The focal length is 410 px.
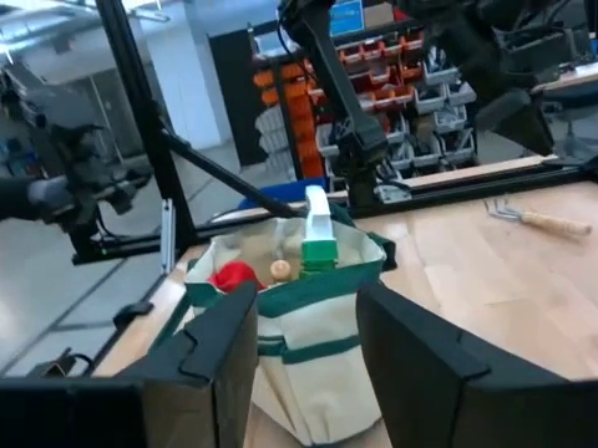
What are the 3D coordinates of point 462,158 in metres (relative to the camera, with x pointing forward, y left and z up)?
(2.317, -0.907, 0.365)

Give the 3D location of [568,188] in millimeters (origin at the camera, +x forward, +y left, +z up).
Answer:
(682, -434, 57)

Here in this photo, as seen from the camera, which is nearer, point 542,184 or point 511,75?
point 511,75

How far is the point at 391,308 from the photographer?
8.7 centimetres

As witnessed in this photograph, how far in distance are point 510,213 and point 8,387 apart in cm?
70.0

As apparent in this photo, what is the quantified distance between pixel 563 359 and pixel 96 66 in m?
5.725

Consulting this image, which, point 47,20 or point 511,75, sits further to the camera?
point 47,20

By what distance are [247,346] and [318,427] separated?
0.243 meters

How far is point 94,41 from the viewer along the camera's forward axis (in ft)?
15.735

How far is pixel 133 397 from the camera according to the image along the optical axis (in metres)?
0.033

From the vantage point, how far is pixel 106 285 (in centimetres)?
292.7

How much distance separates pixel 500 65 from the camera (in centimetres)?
50.7

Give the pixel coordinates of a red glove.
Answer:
(229, 276)

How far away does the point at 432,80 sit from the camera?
7.114 feet

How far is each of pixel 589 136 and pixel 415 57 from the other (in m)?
1.892

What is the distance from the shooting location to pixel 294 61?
102.09 inches

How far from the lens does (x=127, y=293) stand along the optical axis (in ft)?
8.991

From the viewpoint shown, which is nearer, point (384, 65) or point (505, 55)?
point (505, 55)
